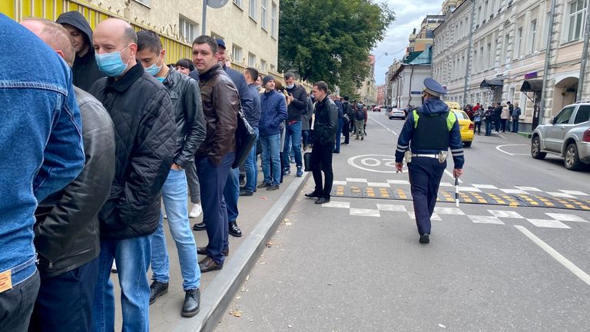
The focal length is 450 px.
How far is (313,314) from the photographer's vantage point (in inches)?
139

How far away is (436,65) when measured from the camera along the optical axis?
6219 centimetres

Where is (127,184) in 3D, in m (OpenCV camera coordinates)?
(-0.88, 0.10, 2.34)

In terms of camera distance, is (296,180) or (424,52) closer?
(296,180)

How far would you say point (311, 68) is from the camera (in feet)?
101

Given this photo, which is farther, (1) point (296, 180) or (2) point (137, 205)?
(1) point (296, 180)

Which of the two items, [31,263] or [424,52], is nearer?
[31,263]

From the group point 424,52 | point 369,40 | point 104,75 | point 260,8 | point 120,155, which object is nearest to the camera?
point 120,155

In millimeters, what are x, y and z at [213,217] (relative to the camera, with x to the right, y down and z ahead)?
(-702, 438, 3844)

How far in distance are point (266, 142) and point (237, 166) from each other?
3785mm

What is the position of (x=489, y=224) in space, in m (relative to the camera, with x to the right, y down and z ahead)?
(2.78, 0.83, 6.39)

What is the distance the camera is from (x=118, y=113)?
2.36 meters

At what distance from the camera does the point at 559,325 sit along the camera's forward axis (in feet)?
11.2

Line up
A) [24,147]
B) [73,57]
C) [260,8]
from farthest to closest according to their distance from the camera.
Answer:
[260,8] > [73,57] > [24,147]

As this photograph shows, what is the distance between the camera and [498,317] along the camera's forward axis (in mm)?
3537

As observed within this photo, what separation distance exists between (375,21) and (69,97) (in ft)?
104

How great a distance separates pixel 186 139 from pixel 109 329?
4.61 feet

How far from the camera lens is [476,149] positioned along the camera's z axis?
1777 cm

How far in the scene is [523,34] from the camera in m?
29.0

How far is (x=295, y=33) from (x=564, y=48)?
15716 mm

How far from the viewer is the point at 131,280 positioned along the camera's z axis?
8.19 feet

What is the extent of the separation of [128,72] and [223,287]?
6.40ft

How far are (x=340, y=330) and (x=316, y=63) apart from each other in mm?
28377
